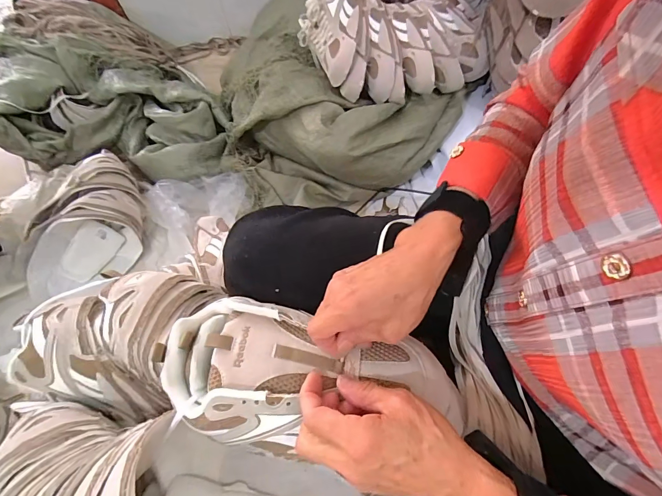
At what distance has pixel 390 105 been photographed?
75.9cm

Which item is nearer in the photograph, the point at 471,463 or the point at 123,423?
the point at 471,463

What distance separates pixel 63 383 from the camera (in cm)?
41.3

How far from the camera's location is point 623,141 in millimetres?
166

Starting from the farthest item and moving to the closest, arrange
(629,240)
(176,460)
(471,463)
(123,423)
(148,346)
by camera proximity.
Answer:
(123,423)
(148,346)
(176,460)
(471,463)
(629,240)

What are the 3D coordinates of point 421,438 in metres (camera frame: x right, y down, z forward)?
(0.060, 0.126, 0.230)

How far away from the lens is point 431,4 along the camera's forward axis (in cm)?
79.6

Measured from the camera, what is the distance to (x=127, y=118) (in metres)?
0.952

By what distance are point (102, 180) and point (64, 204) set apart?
0.307 feet

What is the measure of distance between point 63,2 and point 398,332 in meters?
1.410

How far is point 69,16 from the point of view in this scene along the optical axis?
3.306 feet

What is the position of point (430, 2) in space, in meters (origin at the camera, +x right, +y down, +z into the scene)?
(0.230, -0.567, 0.807)

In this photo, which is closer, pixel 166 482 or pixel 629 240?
pixel 629 240

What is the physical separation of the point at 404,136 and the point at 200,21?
0.921m

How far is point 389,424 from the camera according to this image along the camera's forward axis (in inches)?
9.36

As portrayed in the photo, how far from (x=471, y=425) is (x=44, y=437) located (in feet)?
1.417

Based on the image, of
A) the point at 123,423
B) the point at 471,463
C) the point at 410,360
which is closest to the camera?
the point at 471,463

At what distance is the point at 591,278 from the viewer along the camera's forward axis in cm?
18.2

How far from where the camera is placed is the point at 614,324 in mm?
173

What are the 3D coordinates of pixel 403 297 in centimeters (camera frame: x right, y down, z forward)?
(5.2, 3.5, 25.2)

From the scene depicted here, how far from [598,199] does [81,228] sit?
95.0cm

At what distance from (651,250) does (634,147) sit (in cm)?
4.8

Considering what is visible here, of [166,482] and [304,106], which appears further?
[304,106]
